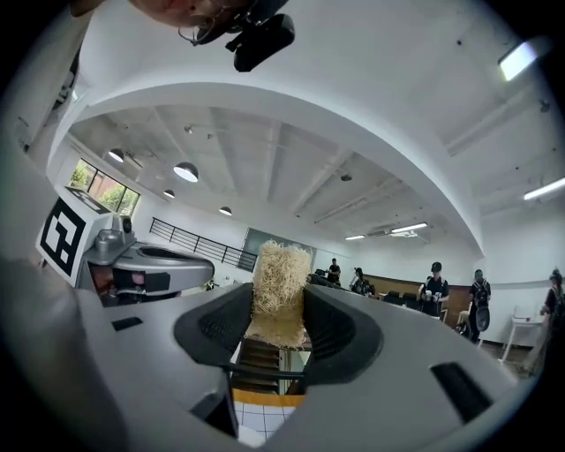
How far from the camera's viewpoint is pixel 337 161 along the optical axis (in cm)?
258.4

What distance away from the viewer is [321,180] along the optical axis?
11.135 ft

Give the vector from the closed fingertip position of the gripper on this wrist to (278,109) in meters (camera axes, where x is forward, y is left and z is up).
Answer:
(0.636, 0.002, 0.811)

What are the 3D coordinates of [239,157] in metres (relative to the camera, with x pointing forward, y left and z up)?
(3.706, 1.206, 1.964)

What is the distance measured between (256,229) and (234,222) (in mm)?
1163

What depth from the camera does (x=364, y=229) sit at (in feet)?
17.150

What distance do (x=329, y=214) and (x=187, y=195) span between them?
7071mm

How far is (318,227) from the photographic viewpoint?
21.165 feet

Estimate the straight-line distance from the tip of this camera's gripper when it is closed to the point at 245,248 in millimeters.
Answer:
6567

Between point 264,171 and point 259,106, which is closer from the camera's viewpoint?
point 259,106

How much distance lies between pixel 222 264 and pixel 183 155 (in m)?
4.903

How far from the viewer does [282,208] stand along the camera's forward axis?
258.06 inches

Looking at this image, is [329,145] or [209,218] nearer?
[329,145]

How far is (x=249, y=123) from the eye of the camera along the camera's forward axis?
7.926 ft

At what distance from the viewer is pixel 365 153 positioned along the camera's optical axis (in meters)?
0.850

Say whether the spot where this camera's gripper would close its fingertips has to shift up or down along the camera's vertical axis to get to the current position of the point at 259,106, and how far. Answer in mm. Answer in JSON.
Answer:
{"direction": "up", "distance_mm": 850}

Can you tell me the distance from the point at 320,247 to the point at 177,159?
23.945ft

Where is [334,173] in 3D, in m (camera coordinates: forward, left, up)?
(3.036, -1.323, 1.211)

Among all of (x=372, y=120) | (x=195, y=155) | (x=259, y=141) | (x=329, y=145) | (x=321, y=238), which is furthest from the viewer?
(x=321, y=238)

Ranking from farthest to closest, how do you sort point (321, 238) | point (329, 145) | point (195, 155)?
1. point (321, 238)
2. point (195, 155)
3. point (329, 145)

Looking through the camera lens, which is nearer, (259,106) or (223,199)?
(259,106)

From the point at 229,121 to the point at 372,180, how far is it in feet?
11.689

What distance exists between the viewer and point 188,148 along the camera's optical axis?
3.638m

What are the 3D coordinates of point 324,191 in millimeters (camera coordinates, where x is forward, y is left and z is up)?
(3993, -1382, 992)

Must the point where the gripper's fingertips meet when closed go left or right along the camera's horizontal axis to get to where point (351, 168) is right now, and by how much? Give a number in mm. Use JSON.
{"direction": "right", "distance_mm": 1630}

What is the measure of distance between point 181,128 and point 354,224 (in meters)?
7.045

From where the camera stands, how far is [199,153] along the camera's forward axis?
3.869m
